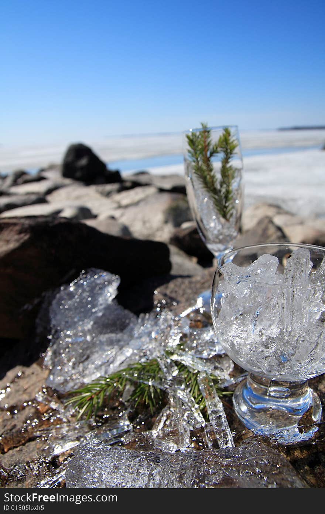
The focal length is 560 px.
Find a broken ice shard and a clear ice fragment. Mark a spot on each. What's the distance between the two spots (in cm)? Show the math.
Broken ice shard: pixel (87, 331), depth ≈ 44.5 cm
Clear ice fragment: pixel (215, 412), depth ≈ 33.2 cm
Gap across the image ≈ 9.8 cm
Depth gap = 44.5 - 33.2 = 11.3 cm
Total distance = √(gap across the image² + depth gap²) = √(9.8² + 11.3²) = 15.0 cm
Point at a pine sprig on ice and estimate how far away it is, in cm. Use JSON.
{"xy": [141, 388], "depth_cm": 36.1}
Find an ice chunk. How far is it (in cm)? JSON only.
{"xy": [181, 469], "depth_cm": 26.9}
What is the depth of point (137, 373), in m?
0.370
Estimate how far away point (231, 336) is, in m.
0.302
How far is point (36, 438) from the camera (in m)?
0.359
